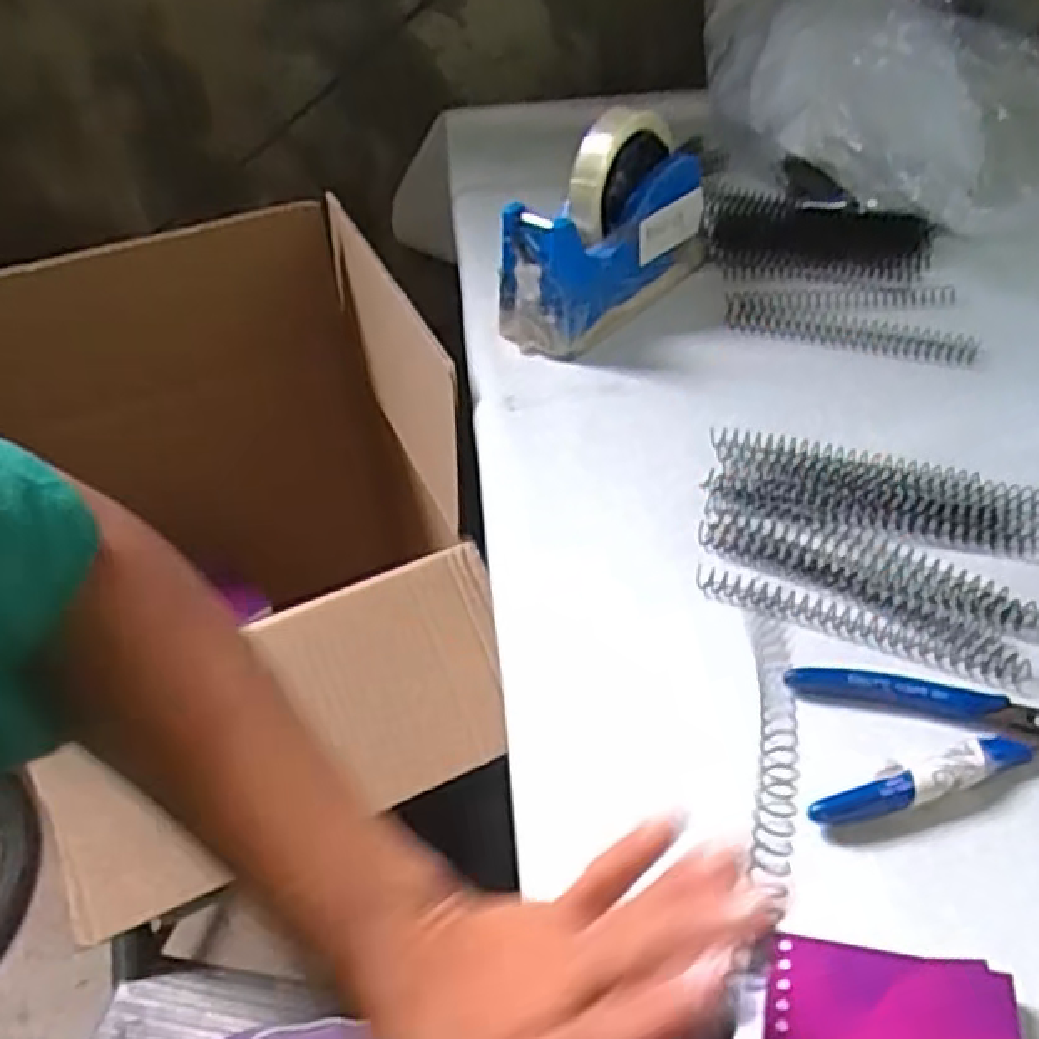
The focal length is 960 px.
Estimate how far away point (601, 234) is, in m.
0.59
